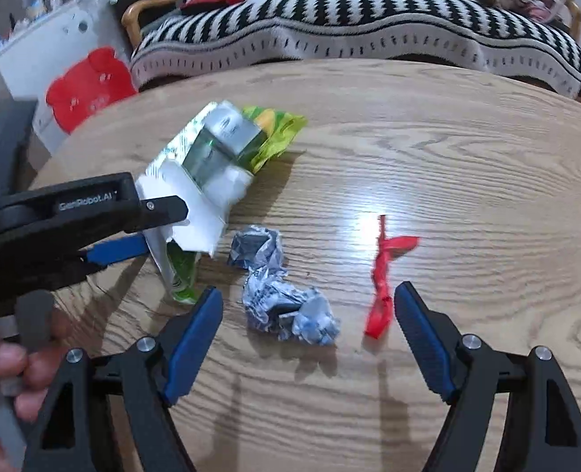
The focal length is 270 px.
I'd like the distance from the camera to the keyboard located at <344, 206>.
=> The camera can't see the keyboard from here.
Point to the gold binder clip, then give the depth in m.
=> This photo doesn't show any gold binder clip.
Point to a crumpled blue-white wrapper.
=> <291, 313>
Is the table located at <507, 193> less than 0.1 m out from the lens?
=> No
